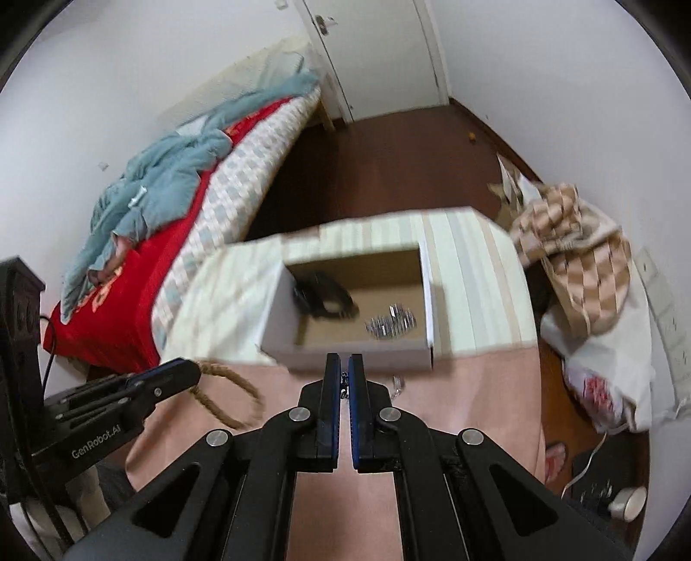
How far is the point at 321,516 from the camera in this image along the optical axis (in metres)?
0.207

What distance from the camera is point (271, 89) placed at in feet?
4.469

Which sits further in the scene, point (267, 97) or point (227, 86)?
point (227, 86)

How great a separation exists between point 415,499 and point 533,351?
27.5cm

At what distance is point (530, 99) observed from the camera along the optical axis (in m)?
0.665

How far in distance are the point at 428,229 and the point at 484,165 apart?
3.724 ft

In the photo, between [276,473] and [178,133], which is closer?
[276,473]

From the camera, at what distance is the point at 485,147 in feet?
4.060

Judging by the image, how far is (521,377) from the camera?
0.230m

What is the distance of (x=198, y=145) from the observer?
808mm

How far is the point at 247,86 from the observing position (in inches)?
60.87

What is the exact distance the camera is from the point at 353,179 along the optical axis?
4.514ft

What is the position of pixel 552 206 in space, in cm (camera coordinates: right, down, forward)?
(51.4, -21.5, 48.6)

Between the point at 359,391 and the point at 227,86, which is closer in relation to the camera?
the point at 359,391

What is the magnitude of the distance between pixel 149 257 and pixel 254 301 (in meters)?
0.405

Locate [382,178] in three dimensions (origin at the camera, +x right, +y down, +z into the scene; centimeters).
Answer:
(20.0, -60.8, 130.6)

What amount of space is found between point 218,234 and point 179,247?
0.105 m
